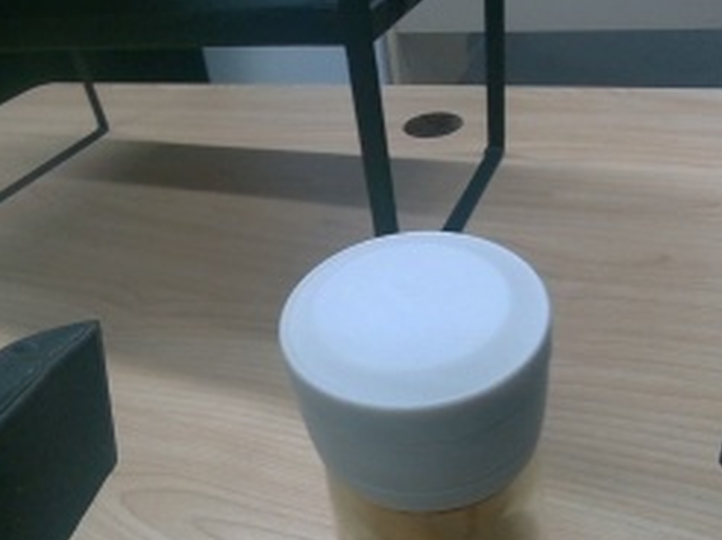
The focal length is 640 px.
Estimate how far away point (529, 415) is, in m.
0.170
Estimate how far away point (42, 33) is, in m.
0.402
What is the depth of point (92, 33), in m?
0.385
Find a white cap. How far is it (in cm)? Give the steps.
Pixel: (415, 327)
Edge pixels: (415, 233), (415, 509)
Apparent size = 509 - 233 = 276 px
Real size ≈ 8.1 cm
Distance from the camera = focal length * real size / apparent size = 640 * 8.1 / 276 = 18.8 cm
